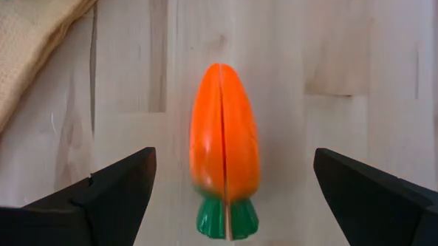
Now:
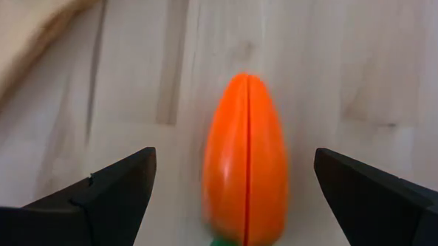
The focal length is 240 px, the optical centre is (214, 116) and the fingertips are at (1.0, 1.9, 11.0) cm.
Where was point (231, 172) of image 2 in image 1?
[211, 147]
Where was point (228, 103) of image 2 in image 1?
[205, 89]
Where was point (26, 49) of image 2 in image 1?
[34, 60]
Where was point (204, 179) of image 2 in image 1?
[191, 155]
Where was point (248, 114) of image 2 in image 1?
[221, 98]
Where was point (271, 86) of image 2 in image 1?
[241, 72]
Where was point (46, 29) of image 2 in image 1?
[49, 41]
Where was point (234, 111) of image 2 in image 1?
[210, 96]
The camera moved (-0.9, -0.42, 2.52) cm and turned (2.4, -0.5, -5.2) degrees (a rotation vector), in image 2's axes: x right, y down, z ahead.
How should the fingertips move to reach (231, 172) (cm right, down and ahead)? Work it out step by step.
Match in image 1: (211, 147)
Lens distortion: small
Corrected for the turn = (211, 147) rotated by (-2.4, 0.5, 5.2) degrees = (210, 157)
Shift in x = 210 - 231 = -21 px
Pixels from centre = 210 - 214 = -4 px
Depth = (focal length × move right - pixels from centre × move ahead) / shift = (240 × (-0.9) - (-4) × 2.52) / (-21) = (-216 - (-10.08)) / (-21) = -205.92 / (-21) = 9.8 cm
Right of the camera = (x - centre x) × depth / focal length = (231 - 214) × 9.8 / 240 = 0.7 cm
Down from the camera = (y - centre y) × depth / focal length = (172 - 116) × 9.8 / 240 = 2.3 cm
From the fingertips = (right, down, depth) - fingertips = (0.7, 2.3, 9.8) - (1.0, 1.9, 11.0) = (-0.3, 0.4, -1.2) cm
Between the fingers? yes
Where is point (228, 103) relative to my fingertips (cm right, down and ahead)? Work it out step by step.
Match in image 1: (205, 89)
Lens distortion: small
Corrected for the turn = (205, 89) rotated by (-2.4, 0.5, 5.2) degrees = (209, 99)
Shift in x = 209 - 228 = -19 px
Pixels from centre = 209 - 214 = -5 px
Depth = (focal length × move right - pixels from centre × move ahead) / shift = (240 × (-0.9) - (-5) × 2.52) / (-19) = (-216 - (-12.6)) / (-19) = -203.4 / (-19) = 10.7 cm
Right of the camera = (x - centre x) × depth / focal length = (228 - 214) × 10.7 / 240 = 0.6 cm
Down from the camera = (y - centre y) × depth / focal length = (103 - 116) × 10.7 / 240 = -0.6 cm
From the fingertips = (right, down, depth) - fingertips = (0.6, -0.6, 10.7) - (1.0, 1.9, 11.0) = (-0.4, -2.5, -0.3) cm
Between the fingers? no
